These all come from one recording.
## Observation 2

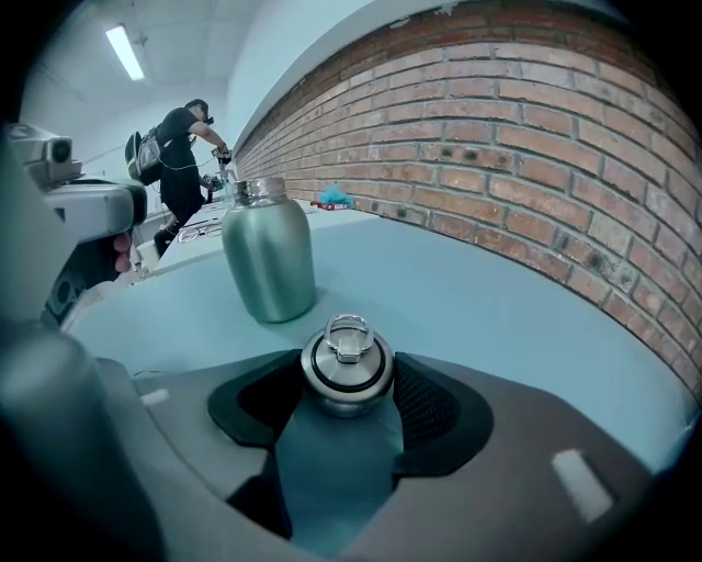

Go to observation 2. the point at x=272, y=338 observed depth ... 13 centimeters.
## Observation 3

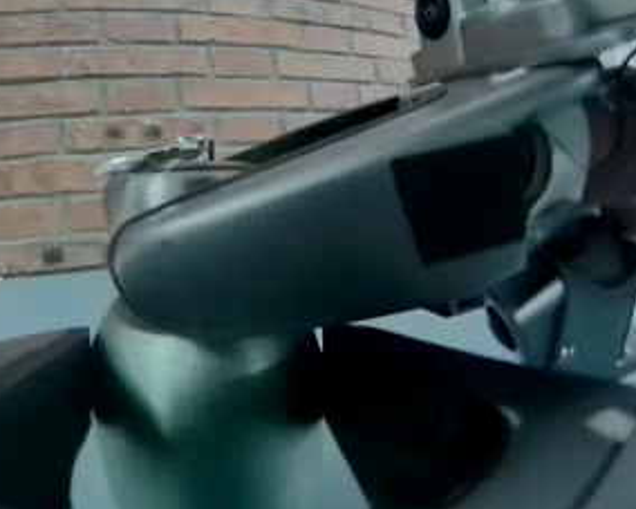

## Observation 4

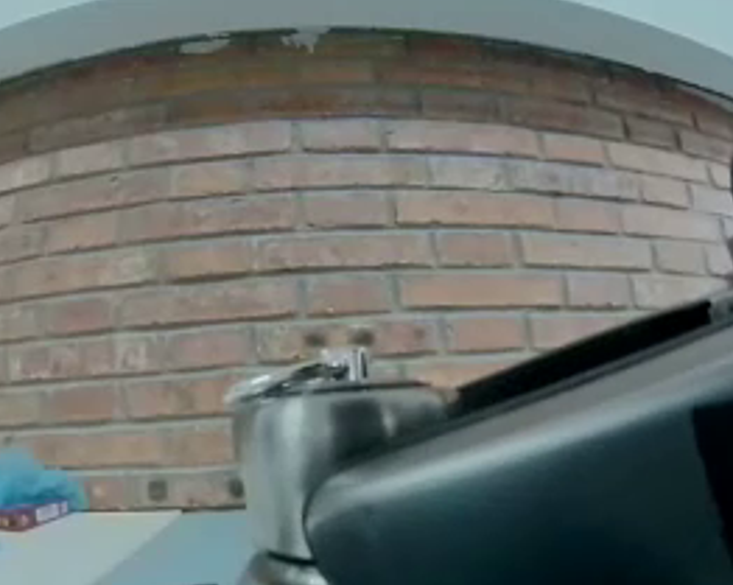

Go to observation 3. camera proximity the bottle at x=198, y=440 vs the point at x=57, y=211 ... The bottle at x=198, y=440.
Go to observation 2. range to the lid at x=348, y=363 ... 8 centimeters.
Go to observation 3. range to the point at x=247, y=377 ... 8 centimeters.
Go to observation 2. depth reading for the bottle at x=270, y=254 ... 11 centimeters.
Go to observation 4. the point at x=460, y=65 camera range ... 64 centimeters.
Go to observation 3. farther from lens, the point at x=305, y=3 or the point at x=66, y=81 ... The point at x=305, y=3.
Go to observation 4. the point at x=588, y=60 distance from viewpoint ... 66 centimeters.
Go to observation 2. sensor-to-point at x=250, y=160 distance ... 153 centimeters.
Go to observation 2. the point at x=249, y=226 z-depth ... 10 centimeters.
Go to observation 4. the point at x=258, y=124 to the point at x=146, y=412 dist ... 41 centimeters.
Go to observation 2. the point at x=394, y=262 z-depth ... 25 centimeters.
